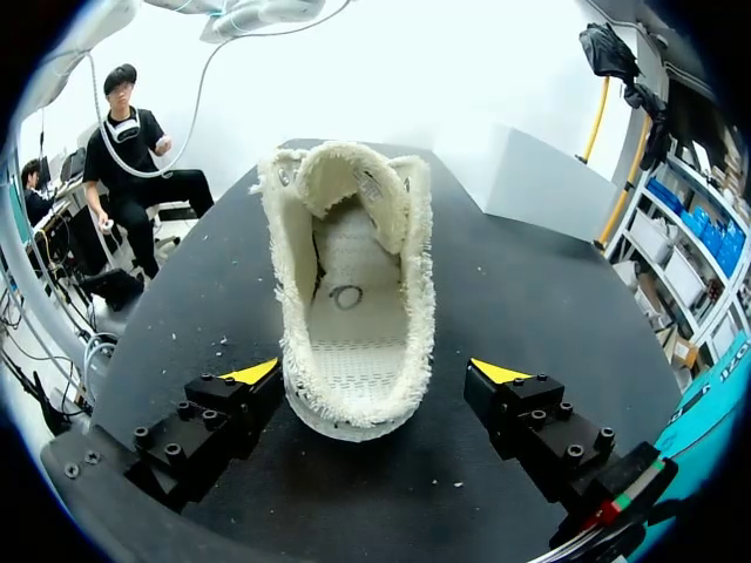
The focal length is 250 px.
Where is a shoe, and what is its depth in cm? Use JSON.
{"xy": [347, 210], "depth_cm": 16.6}
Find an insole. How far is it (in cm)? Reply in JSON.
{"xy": [358, 317], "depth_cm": 15.8}
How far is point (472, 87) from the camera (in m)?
1.067
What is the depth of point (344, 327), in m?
0.150
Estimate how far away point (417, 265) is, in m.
0.117
